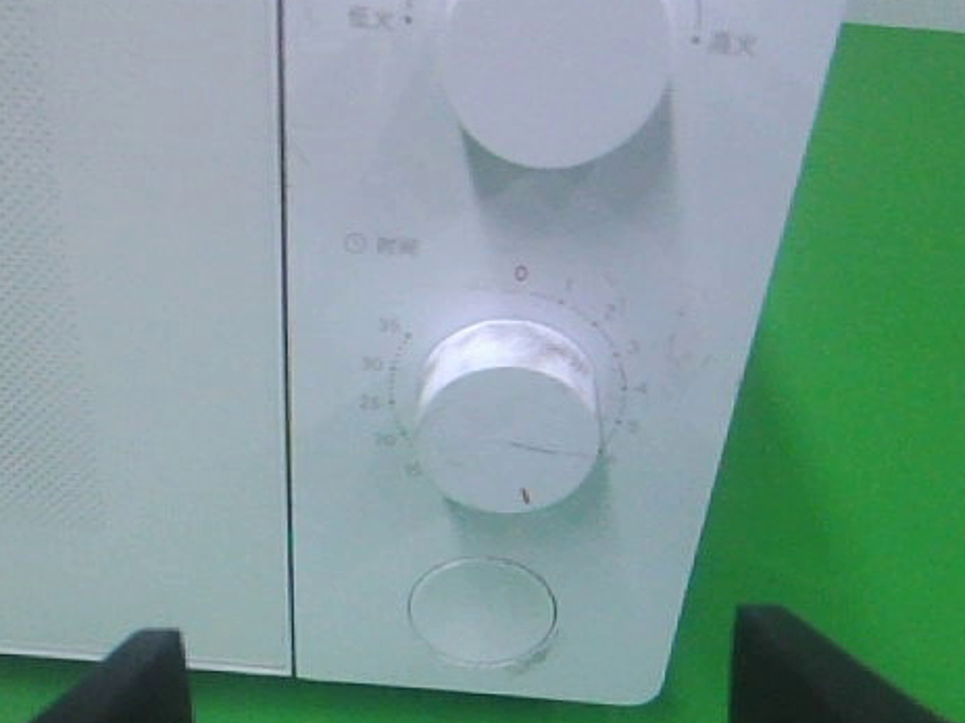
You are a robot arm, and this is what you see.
<question>On screen, must the timer knob seen at 507,432 move down or up to reach the power knob seen at 563,48?</question>
<answer>up</answer>
<question>Would getting the round button to the power knob seen at 563,48 involve moving it closer to the camera or farther from the camera?</question>
<answer>closer</answer>
<question>Vertically in the frame, which direction is the round button from the power knob seen at 563,48: down or up?</question>
<answer>down</answer>
<question>Which way — right or left — should the gripper move to back off from the timer knob seen at 507,432?</question>
<answer>left</answer>
<question>Is the round button positioned to the right of the end effector? (yes/no)</question>
<answer>yes</answer>
<question>As pictured, are the gripper fingers to the right or the left of the power knob seen at 563,48?</question>
<answer>left</answer>
